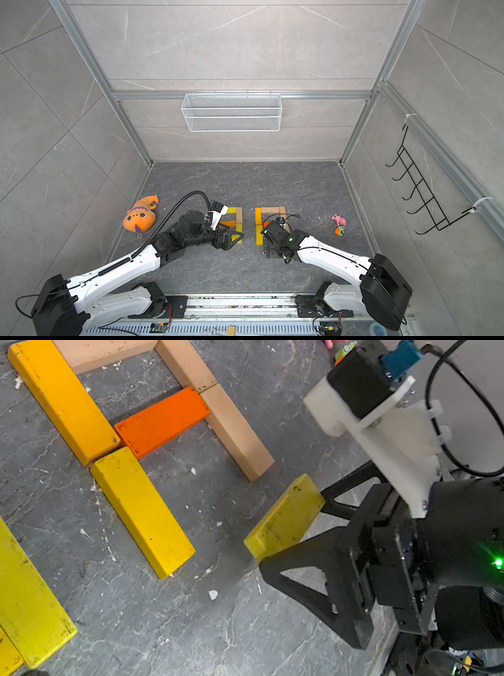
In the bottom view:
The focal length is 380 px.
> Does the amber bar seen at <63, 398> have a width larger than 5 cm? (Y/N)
N
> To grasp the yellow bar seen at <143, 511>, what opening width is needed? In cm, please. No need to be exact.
Approx. 3 cm
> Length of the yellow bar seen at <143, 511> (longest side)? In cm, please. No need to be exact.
Approx. 9 cm
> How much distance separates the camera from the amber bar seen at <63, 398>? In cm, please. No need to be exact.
Approx. 26 cm
